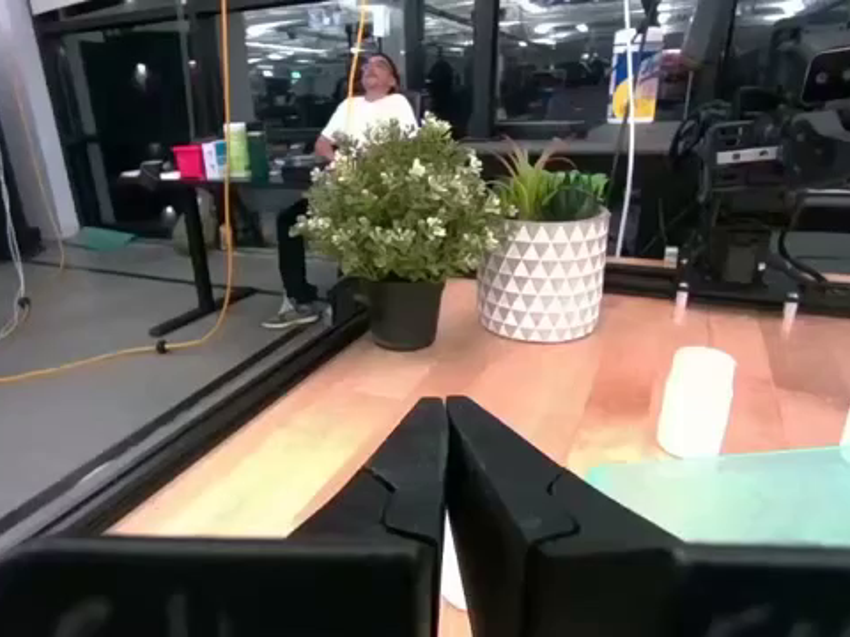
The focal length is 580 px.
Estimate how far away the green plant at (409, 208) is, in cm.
51.2
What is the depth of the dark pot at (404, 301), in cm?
55.4
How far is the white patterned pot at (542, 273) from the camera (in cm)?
57.0
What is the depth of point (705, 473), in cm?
27.9
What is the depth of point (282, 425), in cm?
44.7
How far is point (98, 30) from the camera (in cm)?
402.6
